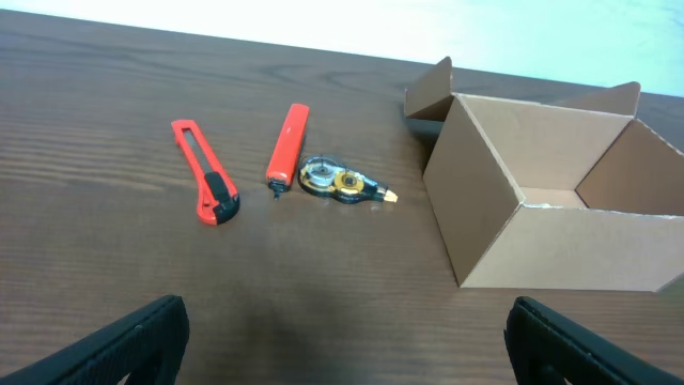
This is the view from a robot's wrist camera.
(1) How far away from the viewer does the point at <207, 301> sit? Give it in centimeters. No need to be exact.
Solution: 24 centimeters
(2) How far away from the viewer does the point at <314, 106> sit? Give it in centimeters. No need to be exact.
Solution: 44 centimeters
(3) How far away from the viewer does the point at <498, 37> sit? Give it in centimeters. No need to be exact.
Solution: 59 centimeters
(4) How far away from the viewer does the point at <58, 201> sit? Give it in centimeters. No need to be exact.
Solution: 28 centimeters
